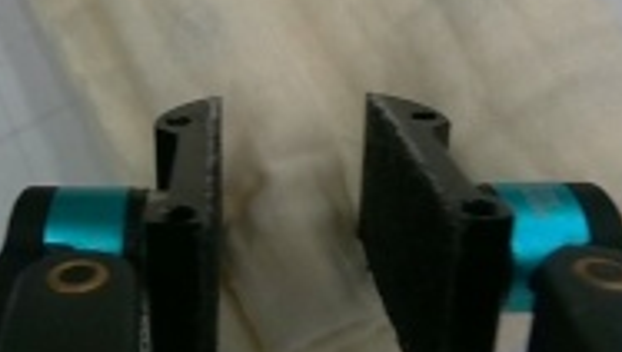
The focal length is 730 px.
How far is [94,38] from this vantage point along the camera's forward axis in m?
0.131

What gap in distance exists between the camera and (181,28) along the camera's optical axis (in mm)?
129

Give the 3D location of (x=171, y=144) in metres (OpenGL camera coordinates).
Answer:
(-0.018, 0.004, -0.089)

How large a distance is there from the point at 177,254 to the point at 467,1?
8.1 centimetres

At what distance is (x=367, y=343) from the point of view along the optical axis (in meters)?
0.099

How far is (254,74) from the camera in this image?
0.398 ft

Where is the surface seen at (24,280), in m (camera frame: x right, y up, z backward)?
(-0.027, -0.010, -0.066)

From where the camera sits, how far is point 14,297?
64 millimetres

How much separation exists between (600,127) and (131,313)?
0.250 feet

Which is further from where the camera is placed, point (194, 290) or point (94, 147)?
point (94, 147)

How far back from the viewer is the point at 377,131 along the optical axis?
96 mm

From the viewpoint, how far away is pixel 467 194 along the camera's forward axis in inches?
3.02

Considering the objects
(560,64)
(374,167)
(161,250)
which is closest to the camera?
(161,250)

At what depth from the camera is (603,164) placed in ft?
0.352

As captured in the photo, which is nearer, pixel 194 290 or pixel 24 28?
pixel 194 290

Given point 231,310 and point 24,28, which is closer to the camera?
point 231,310

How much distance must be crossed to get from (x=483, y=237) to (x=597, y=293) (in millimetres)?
11

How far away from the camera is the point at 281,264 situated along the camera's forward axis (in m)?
0.102

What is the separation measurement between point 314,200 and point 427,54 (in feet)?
0.114

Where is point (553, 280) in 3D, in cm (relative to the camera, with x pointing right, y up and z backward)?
(2.2, -0.9, -7.0)

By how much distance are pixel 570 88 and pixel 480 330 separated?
5.4cm

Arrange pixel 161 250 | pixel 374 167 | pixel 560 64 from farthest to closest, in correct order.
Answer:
pixel 560 64 → pixel 374 167 → pixel 161 250

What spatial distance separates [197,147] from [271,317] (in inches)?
1.09
